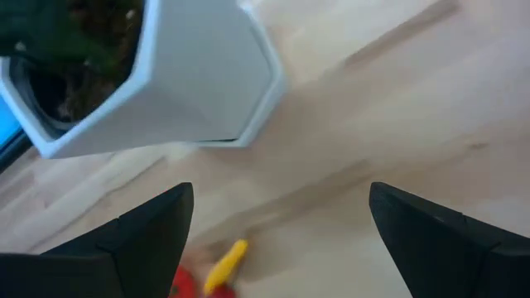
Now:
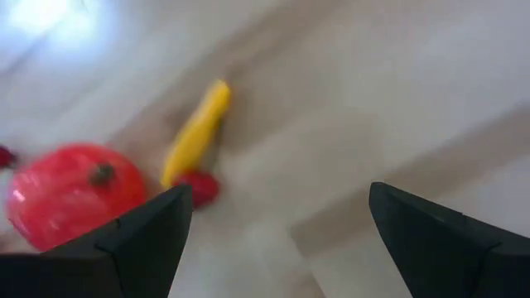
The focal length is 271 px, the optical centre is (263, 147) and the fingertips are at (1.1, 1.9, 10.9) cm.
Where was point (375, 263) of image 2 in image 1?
out of view
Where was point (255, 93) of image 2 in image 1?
[268, 245]
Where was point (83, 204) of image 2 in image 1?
out of view
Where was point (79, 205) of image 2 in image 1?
out of view
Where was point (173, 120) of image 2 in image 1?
[213, 249]
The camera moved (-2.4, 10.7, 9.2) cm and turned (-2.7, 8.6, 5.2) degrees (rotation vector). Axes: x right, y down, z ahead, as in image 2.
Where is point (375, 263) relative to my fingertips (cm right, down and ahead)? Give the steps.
Same point in image 1: out of view, so can't triangulate
Depth by eye ≈ 12.8 cm
Right of the camera = (x − centre x) × depth / focal length = (375 − 263) × 12.8 / 271 = 5.3 cm
Down from the camera = (y − centre y) × depth / focal length = (263 − 147) × 12.8 / 271 = 5.5 cm
From the fingertips = (right, down, depth) − fingertips = (5.3, 5.5, 12.8) − (1.1, 1.9, 10.9) = (4.2, 3.6, 1.9) cm
Would closing now pinch that exact spot? no
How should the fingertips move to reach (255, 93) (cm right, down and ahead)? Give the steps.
Same point in image 1: (268, 245)
Lens distortion: small
Corrected for the turn = (268, 245) rotated by (2.7, -8.6, -5.2) degrees = (236, 232)
Parallax in y = 232 − 93 = 139 px
Pixels from centre = 232 − 147 = 85 px
Depth = (focal length × move down − pixels from centre × move ahead) / parallax = (271 × 10.7 − 85 × 9.2) / 139 = (2899.7 − 782) / 139 = 2117.7 / 139 = 15.2 cm
Right of the camera = (x − centre x) × depth / focal length = (255 − 263) × 15.2 / 271 = -0.4 cm
Down from the camera = (y − centre y) × depth / focal length = (93 − 147) × 15.2 / 271 = -3.0 cm
From the fingertips = (right, down, depth) − fingertips = (-0.4, -3.0, 15.2) − (1.1, 1.9, 10.9) = (-1.5, -4.9, 4.3) cm
Would closing now pinch that exact spot? no
